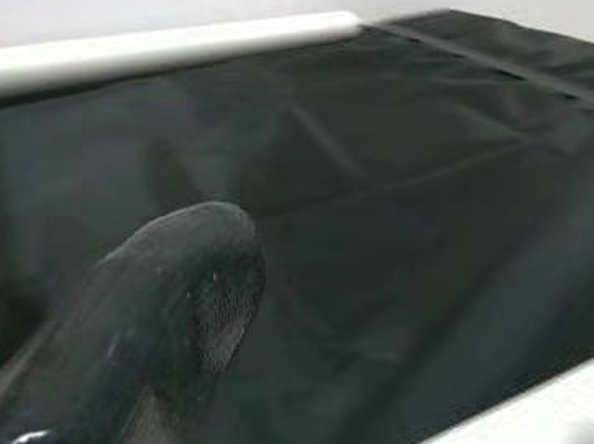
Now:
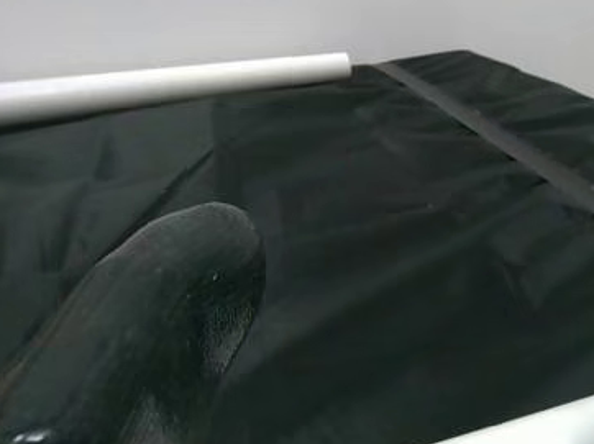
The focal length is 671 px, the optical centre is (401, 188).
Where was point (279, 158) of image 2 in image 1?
[350, 108]
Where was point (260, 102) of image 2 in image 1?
[287, 61]
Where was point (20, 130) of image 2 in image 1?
[41, 99]
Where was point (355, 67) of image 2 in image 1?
[358, 27]
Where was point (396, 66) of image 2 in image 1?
[395, 25]
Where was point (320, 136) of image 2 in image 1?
[374, 88]
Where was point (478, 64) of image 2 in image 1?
[475, 21]
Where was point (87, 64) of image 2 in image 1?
[94, 29]
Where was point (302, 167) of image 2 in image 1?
[380, 115]
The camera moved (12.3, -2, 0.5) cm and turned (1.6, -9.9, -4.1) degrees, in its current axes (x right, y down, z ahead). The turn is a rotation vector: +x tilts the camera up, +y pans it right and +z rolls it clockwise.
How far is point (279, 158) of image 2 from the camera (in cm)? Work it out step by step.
In image 1: (350, 108)
Lens distortion: small
Corrected for the turn = (350, 108) rotated by (-1.6, 9.9, 4.1) degrees = (471, 128)
Parallax in x = 471 - 279 = 192 px
Pixels from centre = 471 - 401 = 70 px
Depth = (focal length · move right - pixels from centre · move ahead) / parallax = (671 · 12.3 - 70 · 0.5) / 192 = (8253.3 - 35) / 192 = 8218.3 / 192 = 42.8 cm
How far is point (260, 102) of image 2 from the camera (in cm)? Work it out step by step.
In image 1: (287, 61)
Lens distortion: small
Corrected for the turn = (287, 61) rotated by (-1.6, 9.9, 4.1) degrees = (413, 78)
Parallax in x = 413 - 260 = 153 px
Pixels from centre = 413 - 401 = 12 px
Depth = (focal length · move right - pixels from centre · move ahead) / parallax = (671 · 12.3 - 12 · 0.5) / 153 = (8253.3 - 6) / 153 = 8247.3 / 153 = 53.9 cm
